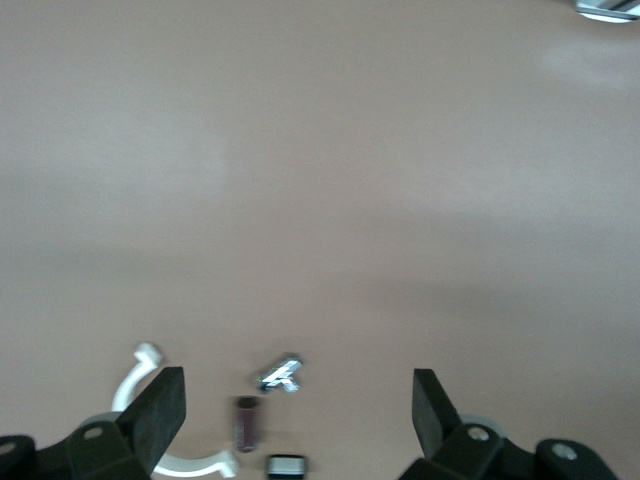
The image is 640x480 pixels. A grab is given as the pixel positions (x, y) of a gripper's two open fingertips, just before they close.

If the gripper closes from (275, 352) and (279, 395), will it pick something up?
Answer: Yes

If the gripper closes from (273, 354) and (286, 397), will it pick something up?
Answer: Yes

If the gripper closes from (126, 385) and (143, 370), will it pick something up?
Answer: No

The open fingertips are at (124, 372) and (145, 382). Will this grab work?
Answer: Yes

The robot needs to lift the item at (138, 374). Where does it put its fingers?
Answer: [[121, 369], [149, 382]]

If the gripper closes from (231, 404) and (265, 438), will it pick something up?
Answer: No

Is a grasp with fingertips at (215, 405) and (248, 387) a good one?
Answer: No

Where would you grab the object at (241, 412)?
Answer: [[231, 422], [266, 420]]

